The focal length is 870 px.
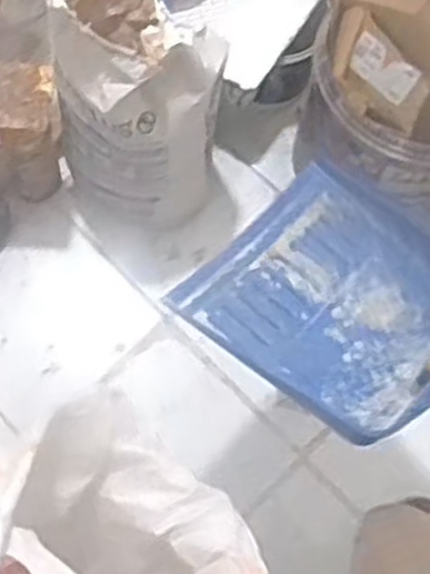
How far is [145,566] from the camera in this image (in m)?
0.970

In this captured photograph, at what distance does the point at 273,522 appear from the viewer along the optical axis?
1.391 m

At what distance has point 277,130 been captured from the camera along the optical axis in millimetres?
1532

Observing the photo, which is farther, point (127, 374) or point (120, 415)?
point (127, 374)

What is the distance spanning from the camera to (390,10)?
1108 millimetres

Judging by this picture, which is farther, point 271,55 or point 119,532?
point 271,55

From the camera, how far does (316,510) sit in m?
1.393

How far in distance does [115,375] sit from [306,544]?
386mm

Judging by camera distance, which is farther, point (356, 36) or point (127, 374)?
point (127, 374)

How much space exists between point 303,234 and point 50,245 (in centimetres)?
57.8

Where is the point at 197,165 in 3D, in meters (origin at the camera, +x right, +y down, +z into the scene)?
(-0.028, -0.185, 1.311)

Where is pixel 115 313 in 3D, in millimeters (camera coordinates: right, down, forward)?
(-168, 42, 1454)

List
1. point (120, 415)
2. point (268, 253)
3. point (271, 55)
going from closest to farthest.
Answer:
point (120, 415) → point (268, 253) → point (271, 55)

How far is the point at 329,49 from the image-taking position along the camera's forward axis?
117.2cm

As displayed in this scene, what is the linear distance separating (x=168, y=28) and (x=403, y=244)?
377 millimetres

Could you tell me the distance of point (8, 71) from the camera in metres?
1.208

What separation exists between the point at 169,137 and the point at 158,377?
44.2cm

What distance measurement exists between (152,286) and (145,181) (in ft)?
0.877

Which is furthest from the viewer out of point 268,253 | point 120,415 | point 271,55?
point 271,55

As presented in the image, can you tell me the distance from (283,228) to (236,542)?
1.144 ft

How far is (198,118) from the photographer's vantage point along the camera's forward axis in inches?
46.48

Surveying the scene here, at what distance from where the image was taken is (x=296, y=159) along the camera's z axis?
5.014 feet

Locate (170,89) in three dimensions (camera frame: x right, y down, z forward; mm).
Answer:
(-57, -254, 1099)
